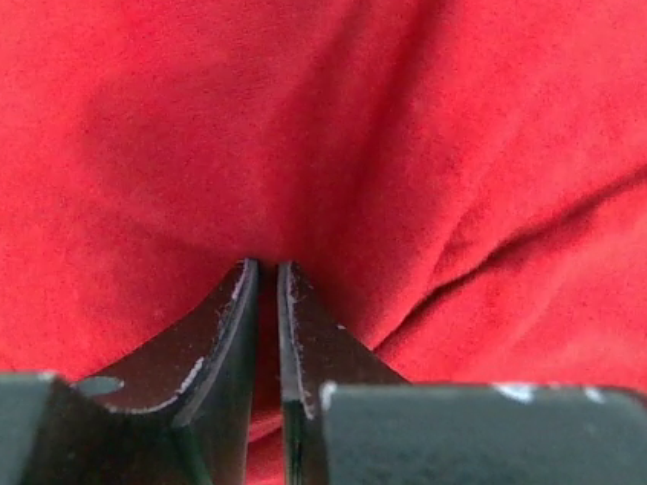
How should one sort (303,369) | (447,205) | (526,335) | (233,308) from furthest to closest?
(526,335) → (447,205) → (233,308) → (303,369)

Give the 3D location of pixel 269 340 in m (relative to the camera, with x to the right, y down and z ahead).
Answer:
(-0.013, 0.023, 0.143)

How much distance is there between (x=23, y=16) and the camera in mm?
120

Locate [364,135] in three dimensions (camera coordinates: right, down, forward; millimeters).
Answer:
(9, -24, 136)

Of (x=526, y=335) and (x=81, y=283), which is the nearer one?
(x=81, y=283)

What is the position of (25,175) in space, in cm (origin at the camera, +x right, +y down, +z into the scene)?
(-6.8, -1.5, 13.1)

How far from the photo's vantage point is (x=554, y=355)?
16.6cm

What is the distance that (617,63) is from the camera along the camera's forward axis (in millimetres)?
137

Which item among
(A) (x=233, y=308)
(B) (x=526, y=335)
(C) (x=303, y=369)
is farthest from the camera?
(B) (x=526, y=335)

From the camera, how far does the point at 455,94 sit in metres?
0.13

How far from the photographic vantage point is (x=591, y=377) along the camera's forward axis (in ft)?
0.56

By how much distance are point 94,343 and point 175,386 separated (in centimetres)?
8.0

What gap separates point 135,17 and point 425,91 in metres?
0.07

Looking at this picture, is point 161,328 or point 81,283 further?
point 81,283

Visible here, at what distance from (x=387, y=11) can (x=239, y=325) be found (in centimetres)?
7.4

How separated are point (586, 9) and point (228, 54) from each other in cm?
7.9

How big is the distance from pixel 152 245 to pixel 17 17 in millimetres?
58

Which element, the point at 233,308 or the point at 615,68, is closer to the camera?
the point at 233,308

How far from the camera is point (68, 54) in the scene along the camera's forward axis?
12.4 centimetres

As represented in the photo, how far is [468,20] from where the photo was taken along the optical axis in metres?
0.13

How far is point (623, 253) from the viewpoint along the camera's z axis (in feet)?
0.51

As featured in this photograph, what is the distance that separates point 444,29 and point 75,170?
0.09 m

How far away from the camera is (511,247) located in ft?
0.49
